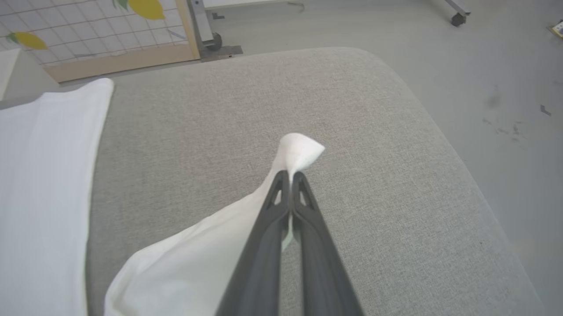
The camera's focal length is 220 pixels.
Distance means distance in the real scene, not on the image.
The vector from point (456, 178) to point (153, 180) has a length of 306 mm.
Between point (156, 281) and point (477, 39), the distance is 1374 mm.
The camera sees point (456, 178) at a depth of 228 mm.
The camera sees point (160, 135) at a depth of 218 mm.
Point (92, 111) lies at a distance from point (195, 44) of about 599 mm.
